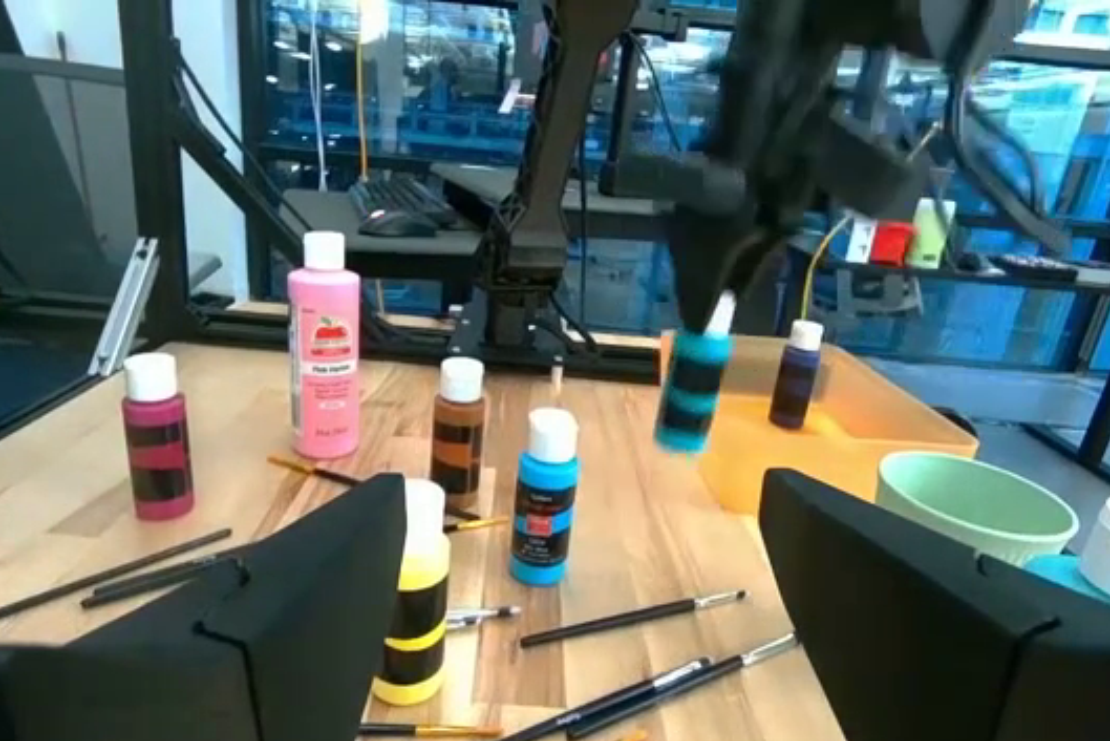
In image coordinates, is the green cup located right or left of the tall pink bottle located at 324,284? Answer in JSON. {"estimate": "right"}
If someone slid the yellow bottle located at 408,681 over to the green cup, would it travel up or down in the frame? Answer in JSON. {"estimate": "up"}
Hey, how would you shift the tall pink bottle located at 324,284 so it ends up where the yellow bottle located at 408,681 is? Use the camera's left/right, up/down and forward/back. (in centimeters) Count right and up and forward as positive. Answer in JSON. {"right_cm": 8.7, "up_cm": -19.7, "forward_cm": -16.7}
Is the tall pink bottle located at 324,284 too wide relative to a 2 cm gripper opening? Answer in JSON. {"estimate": true}
